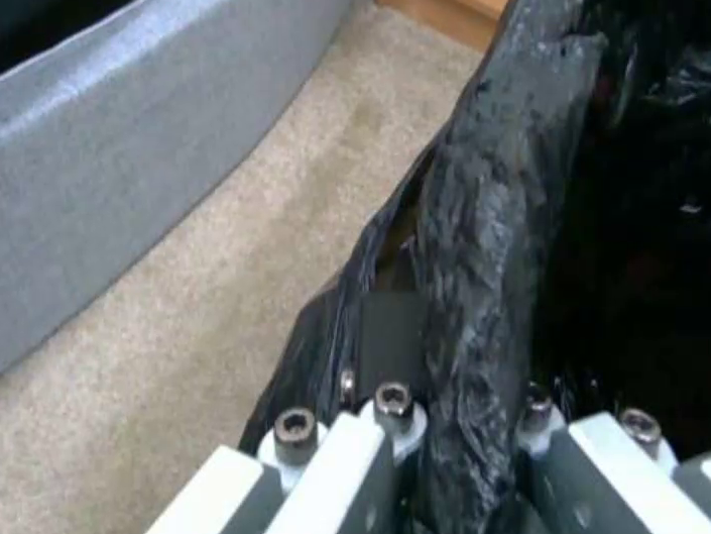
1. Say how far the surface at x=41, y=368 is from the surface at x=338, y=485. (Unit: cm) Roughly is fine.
approx. 50 cm
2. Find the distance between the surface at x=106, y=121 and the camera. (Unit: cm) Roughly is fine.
approx. 45 cm
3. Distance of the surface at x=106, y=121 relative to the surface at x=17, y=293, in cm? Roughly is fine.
approx. 14 cm
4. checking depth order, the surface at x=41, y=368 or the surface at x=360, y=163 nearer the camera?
the surface at x=41, y=368
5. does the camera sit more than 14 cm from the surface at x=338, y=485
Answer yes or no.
no
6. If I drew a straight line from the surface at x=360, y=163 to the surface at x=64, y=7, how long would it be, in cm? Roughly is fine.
approx. 35 cm
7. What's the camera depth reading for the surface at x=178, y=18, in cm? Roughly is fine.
approx. 48 cm
